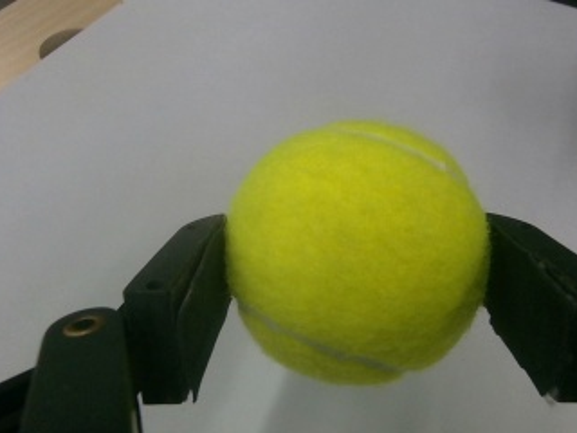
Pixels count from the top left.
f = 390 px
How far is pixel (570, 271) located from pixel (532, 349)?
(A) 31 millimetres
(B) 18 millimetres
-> (B)
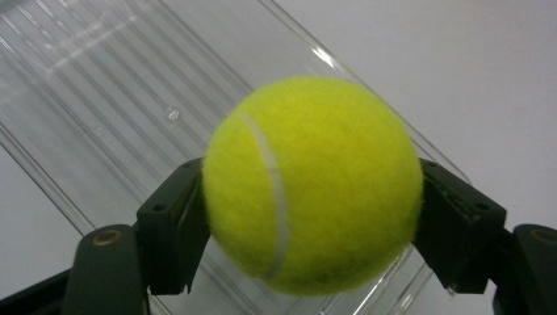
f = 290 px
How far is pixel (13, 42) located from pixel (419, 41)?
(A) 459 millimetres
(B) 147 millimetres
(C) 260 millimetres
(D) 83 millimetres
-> (C)
